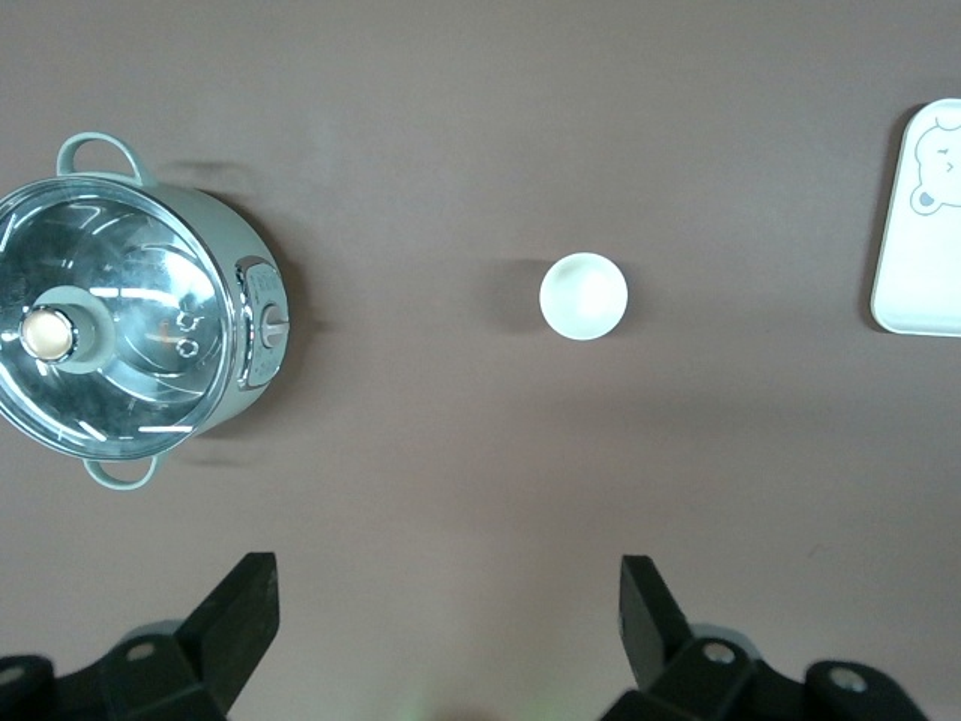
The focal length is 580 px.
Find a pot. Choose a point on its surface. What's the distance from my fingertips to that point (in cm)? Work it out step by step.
Where the fingertips would meet: at (448, 587), depth ≈ 16.4 cm
Pot: at (144, 316), depth ≈ 54.4 cm
Ahead = object depth - fingertip depth = 54.4 - 16.4 = 38.0 cm
Right of the fingertips ≈ -31.0 cm
Down from the fingertips ≈ -11.0 cm
Straight-line distance = sqrt(ahead^2 + right^2 + down^2) = sqrt(38.0^2 + (-31.0)^2 + (-11.0)^2) = 50.3 cm
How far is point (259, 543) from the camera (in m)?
0.67
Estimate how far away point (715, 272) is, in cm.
59.0
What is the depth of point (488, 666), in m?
0.69
